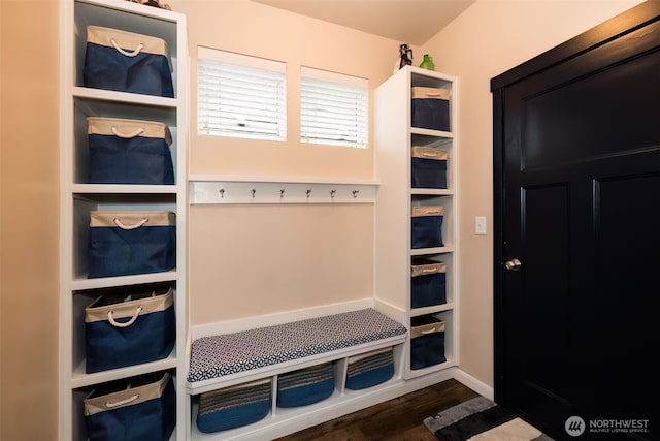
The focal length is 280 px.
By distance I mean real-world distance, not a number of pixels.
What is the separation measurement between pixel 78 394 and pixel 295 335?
105 centimetres

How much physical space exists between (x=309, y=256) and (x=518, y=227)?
1341 millimetres

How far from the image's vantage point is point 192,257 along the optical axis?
1719mm

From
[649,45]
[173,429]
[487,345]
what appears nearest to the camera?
[649,45]

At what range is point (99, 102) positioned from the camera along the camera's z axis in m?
1.30

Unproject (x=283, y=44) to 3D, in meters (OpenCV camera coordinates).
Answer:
(-0.32, -1.21, 1.92)

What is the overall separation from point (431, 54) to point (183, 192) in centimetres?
218

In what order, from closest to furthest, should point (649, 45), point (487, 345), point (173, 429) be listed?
point (649, 45), point (173, 429), point (487, 345)

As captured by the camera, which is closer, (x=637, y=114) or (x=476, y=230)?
(x=637, y=114)

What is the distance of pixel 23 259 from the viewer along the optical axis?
876mm

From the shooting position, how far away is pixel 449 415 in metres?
1.69

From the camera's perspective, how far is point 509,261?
1705mm

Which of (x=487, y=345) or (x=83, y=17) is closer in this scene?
(x=83, y=17)

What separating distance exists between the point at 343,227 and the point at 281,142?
77 centimetres

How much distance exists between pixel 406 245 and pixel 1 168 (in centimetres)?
184

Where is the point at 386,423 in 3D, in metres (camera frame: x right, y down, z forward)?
(0.34, 1.21, 1.66)

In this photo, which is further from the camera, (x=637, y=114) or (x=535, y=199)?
(x=535, y=199)

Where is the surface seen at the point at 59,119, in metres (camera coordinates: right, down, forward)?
(-1.11, -0.42, 1.14)

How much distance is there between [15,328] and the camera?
838mm

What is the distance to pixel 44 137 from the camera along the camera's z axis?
1020 mm

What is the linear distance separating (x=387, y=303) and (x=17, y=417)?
184 cm

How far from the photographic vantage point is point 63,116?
1157 mm

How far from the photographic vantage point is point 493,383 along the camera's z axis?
182 centimetres
